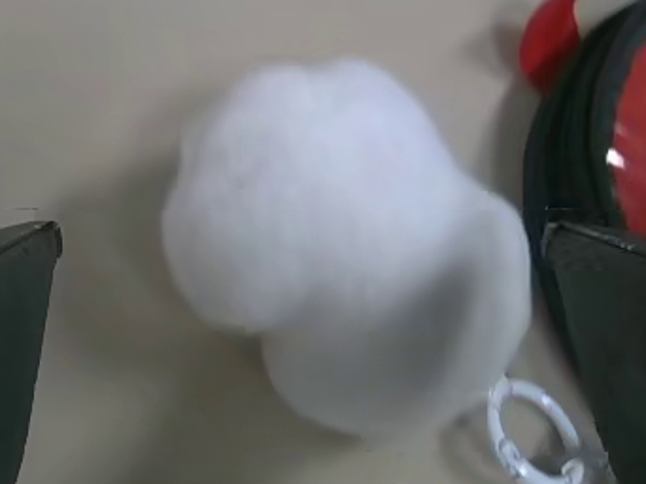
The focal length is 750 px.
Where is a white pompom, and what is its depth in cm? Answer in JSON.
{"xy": [327, 231], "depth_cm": 10.4}
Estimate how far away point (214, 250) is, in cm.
10.5
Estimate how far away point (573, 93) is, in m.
0.16
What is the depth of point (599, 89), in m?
0.16
